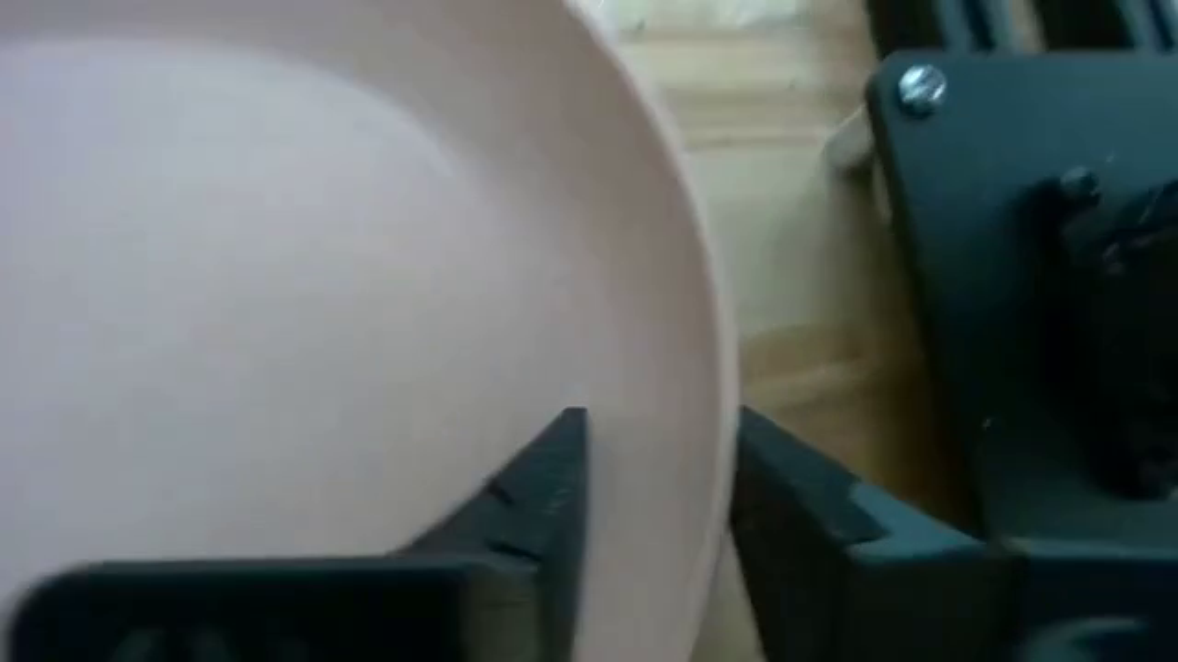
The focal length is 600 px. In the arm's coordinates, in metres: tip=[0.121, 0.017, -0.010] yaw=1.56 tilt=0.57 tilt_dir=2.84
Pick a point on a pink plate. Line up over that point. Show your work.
Pink plate: at (354, 247)
Where the gripper would land: (653, 435)
Gap right in the picture ≈ -0.057 m
Gap up in the picture ≈ 0.037 m
Picture right, in the arm's axes = (cos(yaw), sin(yaw)) = (cos(1.56), sin(1.56)) = (0.011, 1.000)
Picture up, in the arm's axes = (-sin(yaw), cos(yaw)) = (-1.000, 0.011)
Move = gap right × picture right + gap up × picture up = -0.057 × (0.011, 1.000) + 0.037 × (-1.000, 0.011) = (-0.038, -0.057) m
Target = tip + move = (0.121, 0.017) + (-0.038, -0.057) = (0.083, -0.040) m
Length of the move = √((-0.038)² + (-0.057)²) = 0.069 m
Already lined up (within 0.02 m)? 0.069 ≥ 0.02, so no
